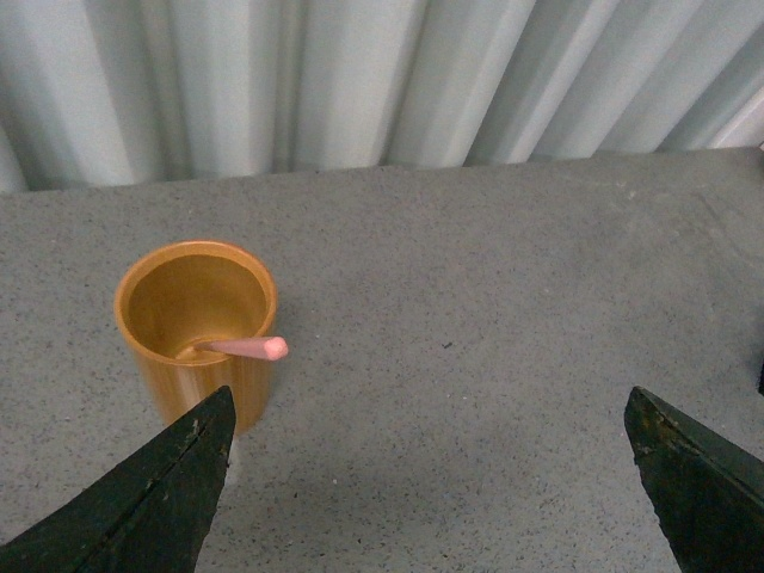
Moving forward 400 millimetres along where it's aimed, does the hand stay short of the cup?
No
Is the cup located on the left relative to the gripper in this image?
Yes
